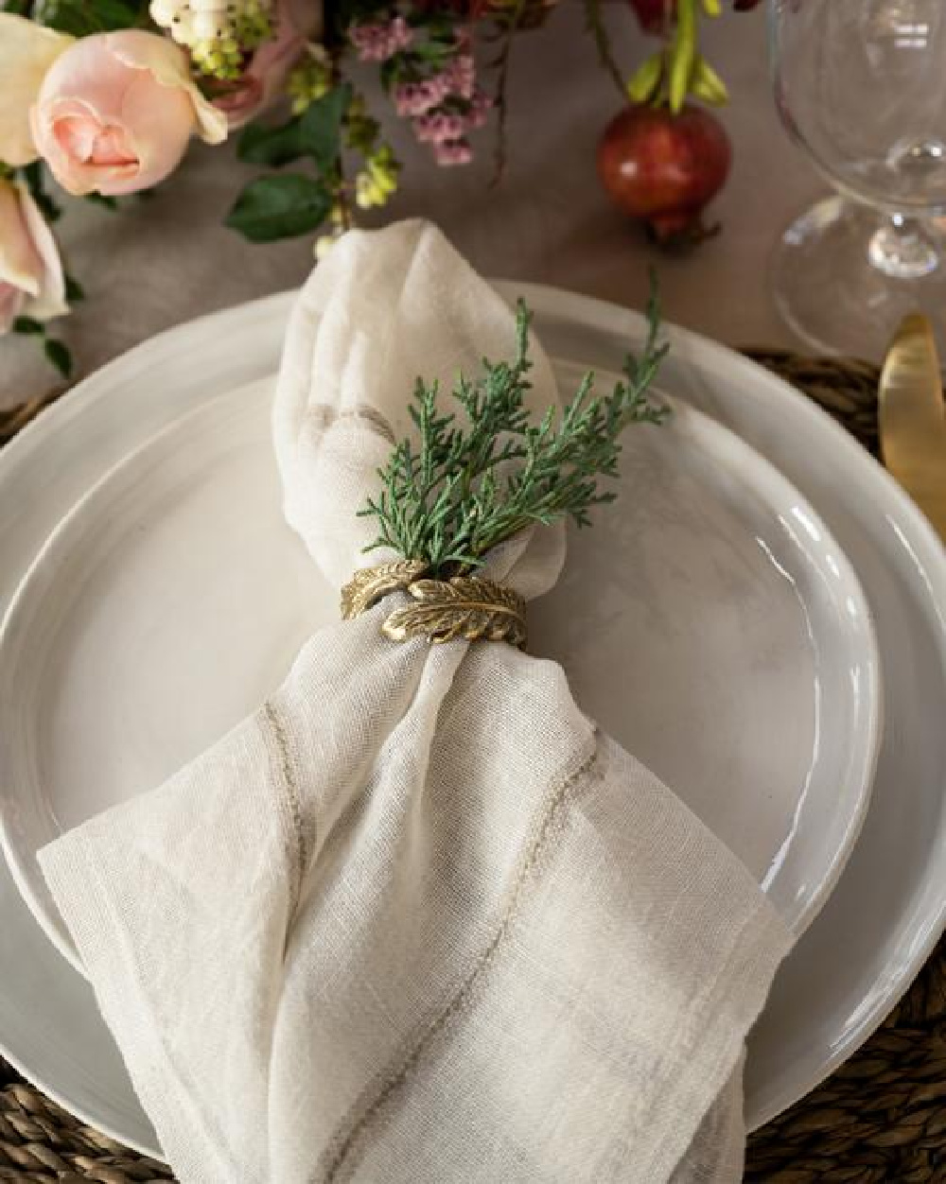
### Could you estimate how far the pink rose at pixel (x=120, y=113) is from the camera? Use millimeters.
742 mm

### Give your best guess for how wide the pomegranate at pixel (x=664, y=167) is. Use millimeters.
49 mm

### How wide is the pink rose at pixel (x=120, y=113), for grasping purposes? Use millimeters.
54 mm

